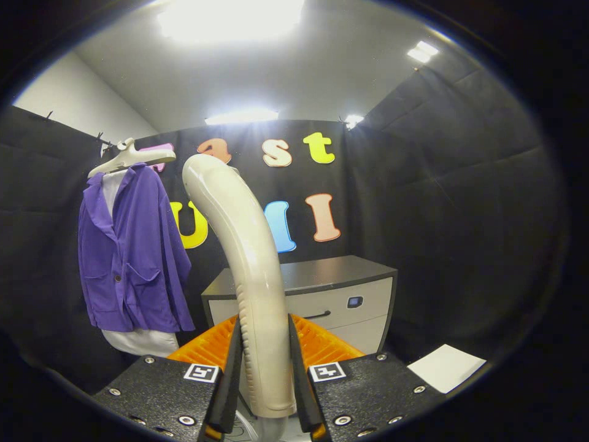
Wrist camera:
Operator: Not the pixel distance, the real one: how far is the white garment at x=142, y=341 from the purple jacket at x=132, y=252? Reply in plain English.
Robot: That's roughly 31.3 cm.
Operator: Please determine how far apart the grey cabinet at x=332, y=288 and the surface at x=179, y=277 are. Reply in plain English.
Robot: 40.9 cm or so.
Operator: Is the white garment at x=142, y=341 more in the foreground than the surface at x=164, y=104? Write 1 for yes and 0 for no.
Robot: 1
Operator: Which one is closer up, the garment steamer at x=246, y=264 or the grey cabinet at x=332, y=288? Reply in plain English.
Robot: The garment steamer is nearer.
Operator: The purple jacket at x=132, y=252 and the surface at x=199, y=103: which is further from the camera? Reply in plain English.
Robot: The surface at x=199, y=103.
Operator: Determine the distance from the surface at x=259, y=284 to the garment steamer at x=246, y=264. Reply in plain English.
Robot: I'd say 1.7 cm.
